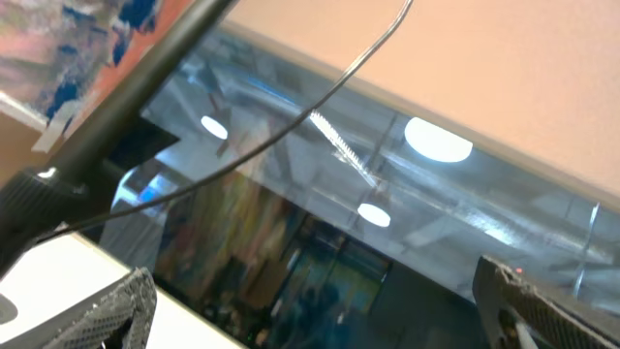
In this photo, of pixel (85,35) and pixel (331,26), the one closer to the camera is pixel (85,35).
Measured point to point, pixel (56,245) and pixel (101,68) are 58.1 centimeters apart.
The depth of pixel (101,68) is 103.4 centimeters.
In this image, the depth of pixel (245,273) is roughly 253.2 centimeters.
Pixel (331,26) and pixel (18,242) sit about 128.2 centimeters from each other.
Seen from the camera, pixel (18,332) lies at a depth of 59.6 centimeters.
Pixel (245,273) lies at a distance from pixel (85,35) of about 202.1 centimeters.
